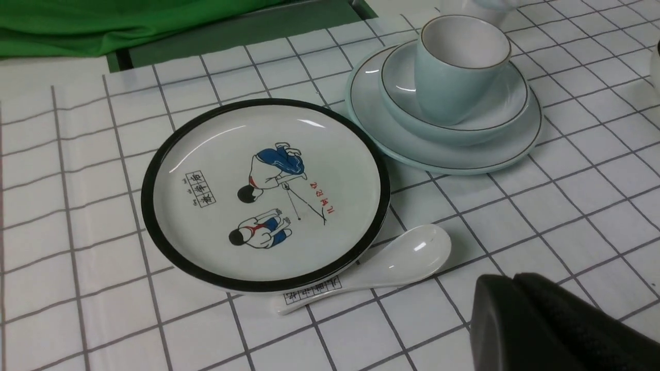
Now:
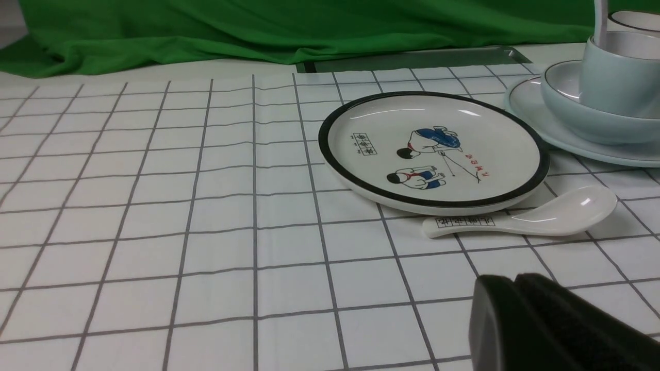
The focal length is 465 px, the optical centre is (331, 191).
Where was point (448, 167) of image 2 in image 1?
[293, 206]
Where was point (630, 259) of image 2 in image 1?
[466, 294]
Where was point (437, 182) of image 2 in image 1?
[283, 233]
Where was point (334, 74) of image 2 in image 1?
[155, 68]
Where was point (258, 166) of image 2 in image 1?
[77, 248]
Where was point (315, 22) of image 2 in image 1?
out of view
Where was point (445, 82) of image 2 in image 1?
[285, 63]
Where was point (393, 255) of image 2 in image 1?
[243, 351]
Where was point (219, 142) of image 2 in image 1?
[22, 216]
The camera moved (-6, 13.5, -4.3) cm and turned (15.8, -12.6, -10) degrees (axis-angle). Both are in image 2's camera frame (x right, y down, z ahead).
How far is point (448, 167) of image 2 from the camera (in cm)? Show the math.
In image 1: (293, 206)
Lens distortion: small
Corrected for the turn = (293, 206) rotated by (-15.8, 12.6, 10) degrees = (383, 341)
Disparity in y = 341 − 167 = 174 px
Pixels from centre = 341 − 191 = 150 px
Depth = (focal length × move down − pixels from centre × move ahead) ÷ disparity = (465 × 13.5 − 150 × (-4.3)) ÷ 174 = (6277.5 − (-645)) ÷ 174 = 6922.5 ÷ 174 = 39.8 cm
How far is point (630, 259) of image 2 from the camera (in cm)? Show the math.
In image 1: (466, 294)
Lens distortion: small
Corrected for the turn = (466, 294) rotated by (-15.8, 12.6, 10) degrees = (574, 498)
Disparity in y = 498 − 259 = 239 px
Pixels from centre = 498 − 191 = 307 px
Depth = (focal length × move down − pixels from centre × move ahead) ÷ disparity = (465 × 13.5 − 307 × (-4.3)) ÷ 239 = (6277.5 − (-1320.1)) ÷ 239 = 7597.6 ÷ 239 = 31.8 cm
